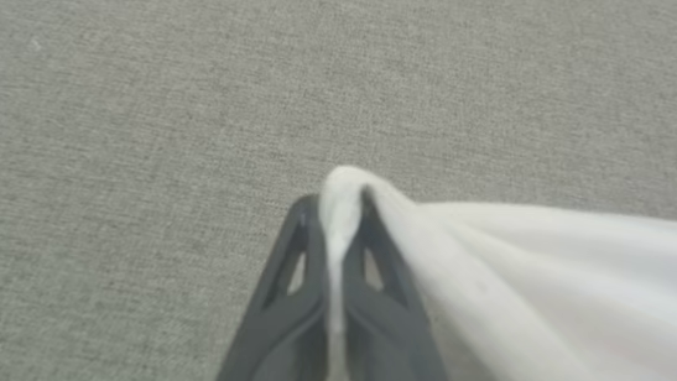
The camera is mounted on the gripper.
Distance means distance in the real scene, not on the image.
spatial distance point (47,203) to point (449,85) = 148 mm
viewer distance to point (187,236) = 179 mm
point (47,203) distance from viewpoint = 182 mm
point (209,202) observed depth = 187 mm
